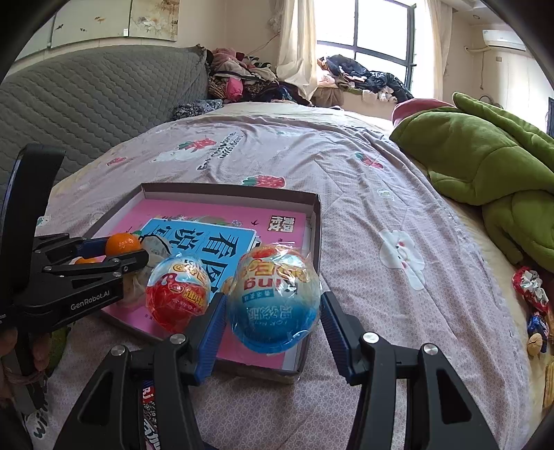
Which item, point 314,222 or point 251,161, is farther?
point 251,161

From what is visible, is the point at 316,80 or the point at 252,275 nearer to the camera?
the point at 252,275

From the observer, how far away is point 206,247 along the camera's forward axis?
0.766ft

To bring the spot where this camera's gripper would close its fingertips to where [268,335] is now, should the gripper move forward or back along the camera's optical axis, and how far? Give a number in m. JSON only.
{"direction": "back", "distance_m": 0.037}

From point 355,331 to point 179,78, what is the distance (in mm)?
1582

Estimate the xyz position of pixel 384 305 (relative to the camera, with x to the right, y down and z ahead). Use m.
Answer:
(0.105, 0.060, 0.177)

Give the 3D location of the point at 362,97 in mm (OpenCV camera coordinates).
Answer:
(1063, -1753, 1979)

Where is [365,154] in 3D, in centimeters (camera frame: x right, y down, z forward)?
(22.9, -22.3, 47.1)

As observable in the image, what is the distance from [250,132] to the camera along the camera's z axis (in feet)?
1.928

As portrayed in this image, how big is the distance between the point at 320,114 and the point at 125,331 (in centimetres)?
122.6

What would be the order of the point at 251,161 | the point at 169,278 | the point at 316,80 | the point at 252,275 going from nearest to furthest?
the point at 252,275 → the point at 169,278 → the point at 251,161 → the point at 316,80

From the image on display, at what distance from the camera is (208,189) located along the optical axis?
0.298 metres

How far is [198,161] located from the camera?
426 millimetres

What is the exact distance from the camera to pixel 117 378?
0.153 ft

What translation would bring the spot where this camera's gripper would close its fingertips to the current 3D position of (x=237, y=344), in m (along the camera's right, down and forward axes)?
(-0.031, 0.043, 0.021)

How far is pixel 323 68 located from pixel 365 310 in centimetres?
286.5

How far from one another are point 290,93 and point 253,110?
104.1 centimetres

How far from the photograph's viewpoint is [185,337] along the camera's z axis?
0.247 feet

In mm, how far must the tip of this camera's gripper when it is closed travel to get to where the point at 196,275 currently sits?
63

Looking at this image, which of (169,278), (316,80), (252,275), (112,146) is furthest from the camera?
(316,80)

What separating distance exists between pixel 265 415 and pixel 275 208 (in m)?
0.244

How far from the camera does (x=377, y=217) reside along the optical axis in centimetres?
28.0

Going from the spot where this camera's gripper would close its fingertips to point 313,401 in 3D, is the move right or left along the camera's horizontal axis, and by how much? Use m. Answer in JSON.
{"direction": "right", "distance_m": 0.026}

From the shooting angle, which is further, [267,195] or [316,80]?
[316,80]

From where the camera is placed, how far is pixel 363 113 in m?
2.106

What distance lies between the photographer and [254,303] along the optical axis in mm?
96

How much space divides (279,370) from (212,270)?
12.7cm
